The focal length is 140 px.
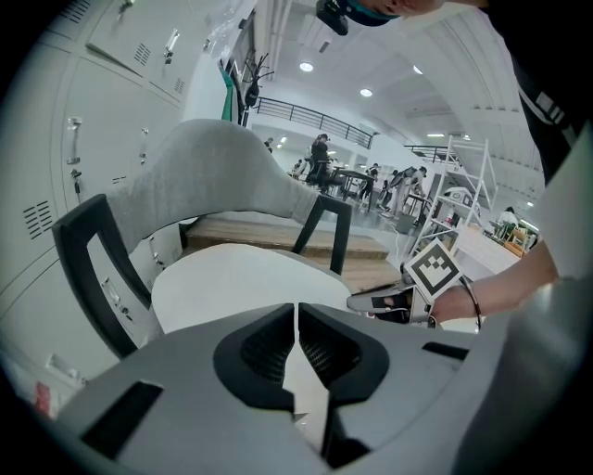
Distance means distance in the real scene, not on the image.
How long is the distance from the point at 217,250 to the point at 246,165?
26.2 centimetres

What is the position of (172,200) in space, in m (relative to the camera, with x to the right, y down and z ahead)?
(-0.289, -0.080, 0.263)

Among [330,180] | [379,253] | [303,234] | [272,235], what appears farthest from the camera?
[330,180]

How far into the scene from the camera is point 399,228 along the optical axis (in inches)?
72.73

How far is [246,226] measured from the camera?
113.1 centimetres

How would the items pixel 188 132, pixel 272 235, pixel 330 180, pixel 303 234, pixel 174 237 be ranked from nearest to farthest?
pixel 188 132 → pixel 303 234 → pixel 174 237 → pixel 272 235 → pixel 330 180

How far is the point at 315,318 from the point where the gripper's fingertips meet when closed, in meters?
0.030

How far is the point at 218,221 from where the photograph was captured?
1106 millimetres

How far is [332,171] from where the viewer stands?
2596mm

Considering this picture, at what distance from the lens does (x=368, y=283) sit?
0.953 m

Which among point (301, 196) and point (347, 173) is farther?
point (347, 173)

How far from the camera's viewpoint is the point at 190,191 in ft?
0.992

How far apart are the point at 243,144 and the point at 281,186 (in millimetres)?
175

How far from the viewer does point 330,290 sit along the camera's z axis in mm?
275

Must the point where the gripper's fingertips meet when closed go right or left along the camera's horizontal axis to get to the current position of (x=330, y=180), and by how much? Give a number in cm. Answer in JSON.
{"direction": "right", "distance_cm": 63.7}

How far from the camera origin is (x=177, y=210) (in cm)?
28.2

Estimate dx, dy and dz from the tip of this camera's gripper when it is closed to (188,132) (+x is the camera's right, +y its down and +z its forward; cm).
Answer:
(-28.0, -31.5, 14.7)

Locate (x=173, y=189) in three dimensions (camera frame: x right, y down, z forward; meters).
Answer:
(-0.285, -0.106, 0.259)

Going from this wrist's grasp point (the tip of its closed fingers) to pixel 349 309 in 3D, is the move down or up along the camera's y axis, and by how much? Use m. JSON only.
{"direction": "down", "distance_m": 0.089}

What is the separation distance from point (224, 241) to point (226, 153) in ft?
2.252

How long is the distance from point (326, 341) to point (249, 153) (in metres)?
0.470

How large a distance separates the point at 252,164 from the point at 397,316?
0.519 m

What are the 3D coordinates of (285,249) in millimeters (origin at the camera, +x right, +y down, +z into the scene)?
(-72, 106, 1033)

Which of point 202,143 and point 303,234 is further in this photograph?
point 303,234

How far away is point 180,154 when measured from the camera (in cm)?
25.4

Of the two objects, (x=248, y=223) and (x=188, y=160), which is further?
(x=248, y=223)

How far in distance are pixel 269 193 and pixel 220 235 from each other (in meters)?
0.673
